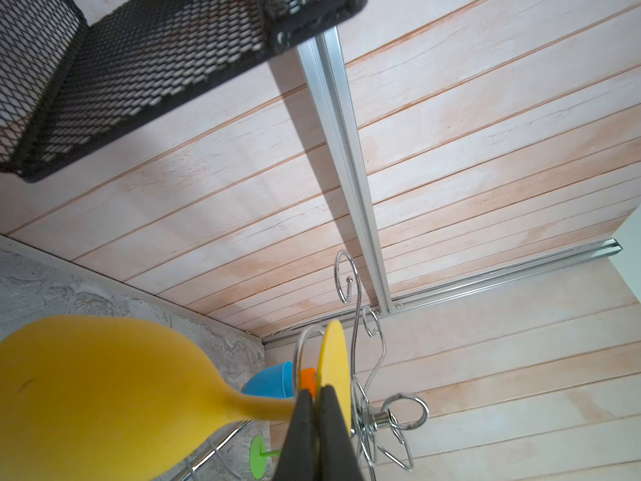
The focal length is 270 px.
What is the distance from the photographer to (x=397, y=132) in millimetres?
327

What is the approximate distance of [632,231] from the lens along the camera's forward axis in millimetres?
636

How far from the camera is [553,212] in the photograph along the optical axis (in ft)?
1.822

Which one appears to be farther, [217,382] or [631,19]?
[631,19]

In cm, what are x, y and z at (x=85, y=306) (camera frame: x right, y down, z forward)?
(-30.3, 7.9, 34.0)

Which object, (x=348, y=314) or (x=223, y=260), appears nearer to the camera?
(x=223, y=260)

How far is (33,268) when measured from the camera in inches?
11.77

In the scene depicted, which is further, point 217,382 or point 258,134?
point 258,134

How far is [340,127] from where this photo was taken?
0.248m

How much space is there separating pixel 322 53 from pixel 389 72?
3.90 inches

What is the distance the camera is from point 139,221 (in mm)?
338

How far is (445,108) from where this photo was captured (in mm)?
315

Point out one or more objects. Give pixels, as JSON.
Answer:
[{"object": "yellow spoon", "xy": [84, 396]}]

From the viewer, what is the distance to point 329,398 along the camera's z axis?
85mm

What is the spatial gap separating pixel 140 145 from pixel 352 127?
206 mm

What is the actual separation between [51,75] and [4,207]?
0.267 m

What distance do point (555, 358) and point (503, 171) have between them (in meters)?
0.498

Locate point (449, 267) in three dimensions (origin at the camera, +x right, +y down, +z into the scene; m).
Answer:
(0.322, 0.065, 0.676)
